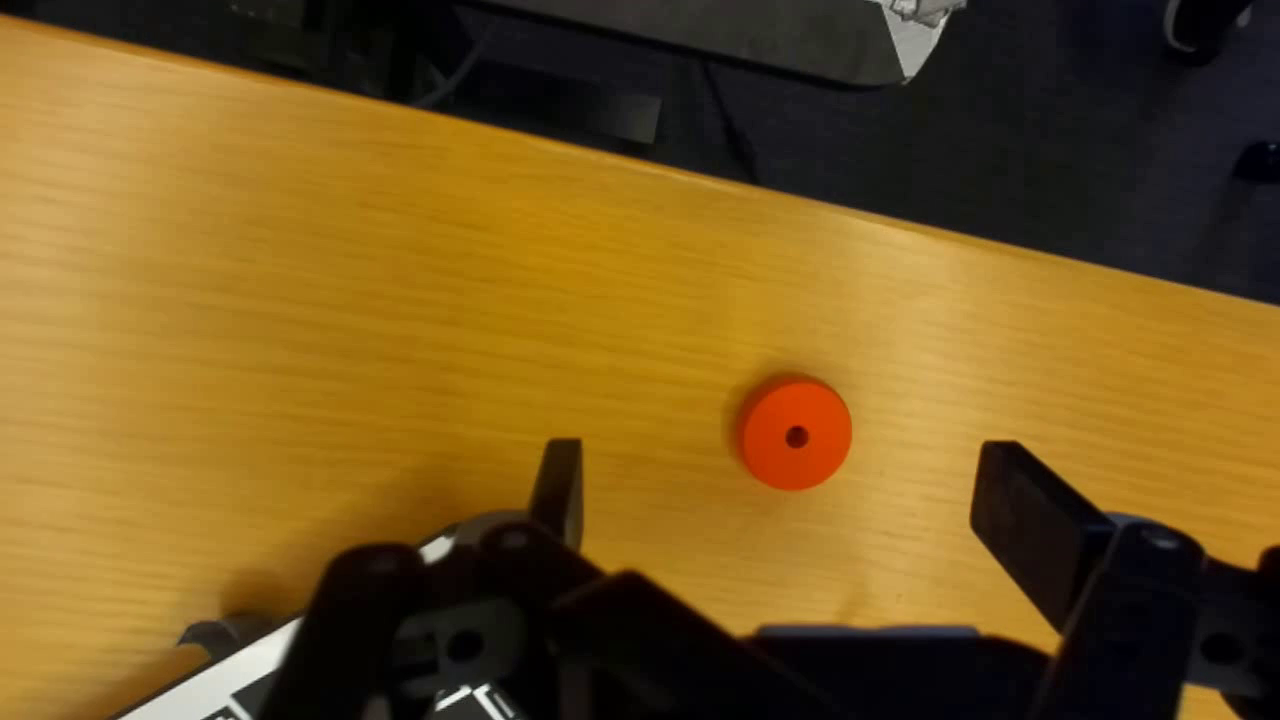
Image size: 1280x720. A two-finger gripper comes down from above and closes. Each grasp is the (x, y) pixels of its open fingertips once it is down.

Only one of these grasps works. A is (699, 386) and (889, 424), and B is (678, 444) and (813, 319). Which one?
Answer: A

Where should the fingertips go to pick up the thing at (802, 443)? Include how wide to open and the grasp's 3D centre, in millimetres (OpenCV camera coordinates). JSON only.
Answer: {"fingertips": [[726, 490], [857, 367]], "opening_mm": 59, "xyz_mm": [48, 21, 241]}

